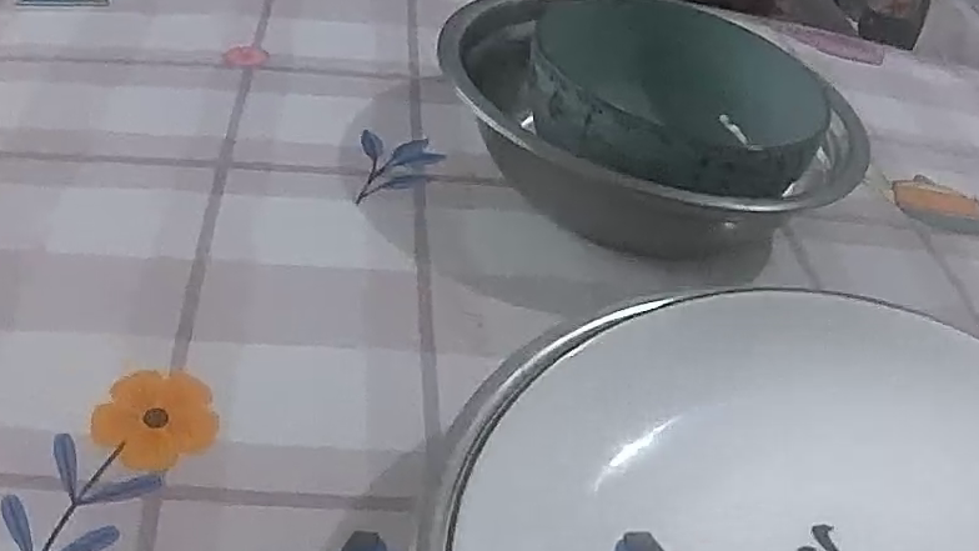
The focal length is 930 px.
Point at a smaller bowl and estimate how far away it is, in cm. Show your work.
Pixel: (649, 68)
Edge pixels: (533, 52), (823, 138)
Size in the image = sqrt((823 - 533)**2 + (138 - 52)**2) = 302 px
Real size ~ 10.6 cm
Depth = focal length * real size / size in the image = 930 * 10.6 / 302 = 32.6 cm
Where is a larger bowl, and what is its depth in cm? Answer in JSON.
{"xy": [490, 39], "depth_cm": 35.9}
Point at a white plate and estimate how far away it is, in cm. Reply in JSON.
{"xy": [732, 422], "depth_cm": 20.9}
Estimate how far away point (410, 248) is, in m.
0.315
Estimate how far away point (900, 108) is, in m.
0.491
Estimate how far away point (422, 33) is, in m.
0.439
